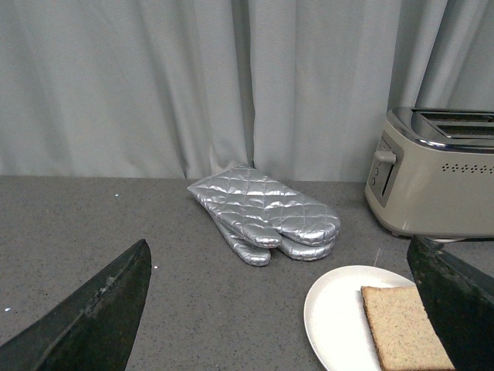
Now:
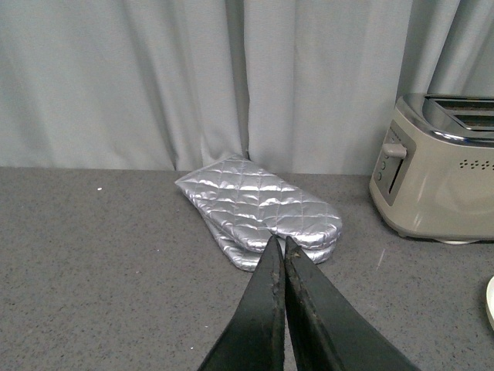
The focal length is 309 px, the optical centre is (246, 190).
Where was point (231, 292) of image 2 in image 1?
[241, 284]
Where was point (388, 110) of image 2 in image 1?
[380, 123]
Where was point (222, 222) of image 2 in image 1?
[232, 222]
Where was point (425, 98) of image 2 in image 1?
[412, 111]
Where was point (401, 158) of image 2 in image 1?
[392, 164]
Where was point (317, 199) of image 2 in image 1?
[317, 201]
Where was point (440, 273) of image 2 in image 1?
hidden
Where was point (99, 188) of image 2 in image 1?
[117, 195]
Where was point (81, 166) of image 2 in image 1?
[98, 175]
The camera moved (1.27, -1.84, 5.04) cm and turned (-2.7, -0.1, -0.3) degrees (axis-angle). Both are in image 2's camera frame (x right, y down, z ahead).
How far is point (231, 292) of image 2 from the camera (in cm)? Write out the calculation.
Match in image 1: (241, 284)
Lens distortion: small
Corrected for the turn = (241, 284) rotated by (2.7, 0.1, 0.3) degrees = (241, 268)
Disparity in y = 268 - 292 = -24 px
Pixels from centre = 268 - 190 = 78 px
Depth = (focal length × move down - pixels from centre × move ahead) / disparity = (309 × (-1.84) - 78 × 5.04) / (-24) = (-568.56 - 393.12) / (-24) = -961.68 / (-24) = 40.1 cm
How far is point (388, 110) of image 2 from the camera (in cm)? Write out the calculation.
Match in image 1: (380, 123)
Lens distortion: small
Corrected for the turn = (380, 123) rotated by (2.7, 0.1, 0.3) degrees = (383, 108)
Disparity in x = 383 - 388 = -5 px, too small to triangulate
Estimated depth ≈ 54.9 cm
